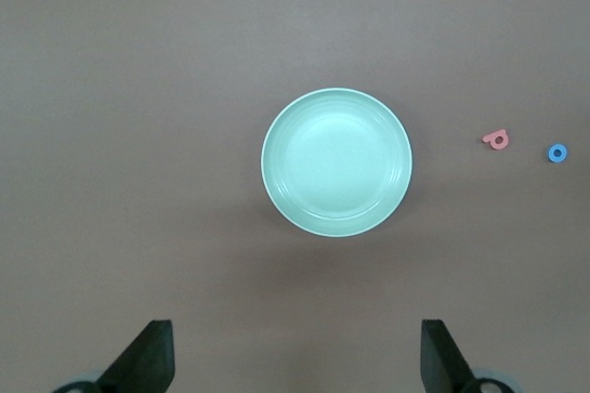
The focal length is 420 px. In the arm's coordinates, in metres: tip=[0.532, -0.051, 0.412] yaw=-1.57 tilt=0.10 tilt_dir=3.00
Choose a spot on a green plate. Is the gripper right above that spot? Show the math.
Green plate: at (337, 159)
Spot straight below the gripper: (321, 160)
Gap right in the image ≈ 0.021 m
Gap up in the image ≈ 0.000 m
Image right, in the arm's axes = (cos(yaw), sin(yaw)) = (cos(-1.57), sin(-1.57)) = (0.001, -1.000)
Image up, in the arm's axes = (-sin(yaw), cos(yaw)) = (1.000, 0.001)
Move = gap right × image right + gap up × image up = 0.021 × (0.001, -1.000) + 0.000 × (1.000, 0.001) = (0.000, -0.021) m
Target = tip + move = (0.532, -0.051) + (0.000, -0.021) = (0.532, -0.072) m
Distance to move = √(0.000² + (-0.021)²) = 0.021 m
Lined up (within 0.02 m)? 0.021 ≥ 0.02, so no
